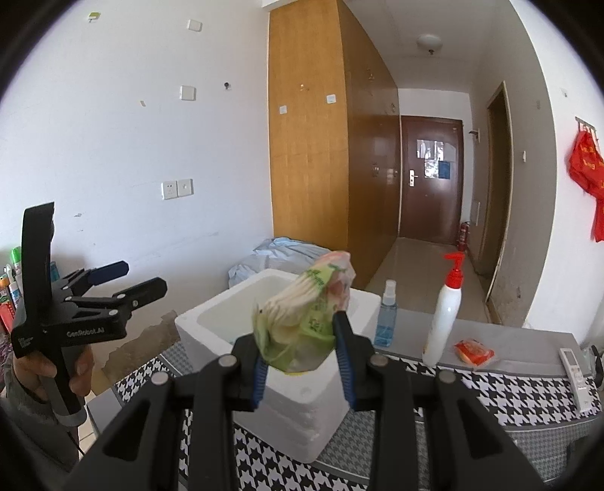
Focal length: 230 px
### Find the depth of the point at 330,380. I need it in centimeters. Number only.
15.7

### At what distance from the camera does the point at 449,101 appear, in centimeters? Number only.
245.1

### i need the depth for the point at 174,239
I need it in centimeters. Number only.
105.6

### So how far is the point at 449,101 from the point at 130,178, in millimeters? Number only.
4076

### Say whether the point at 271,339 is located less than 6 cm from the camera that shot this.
nope

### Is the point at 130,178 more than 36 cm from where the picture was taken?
yep

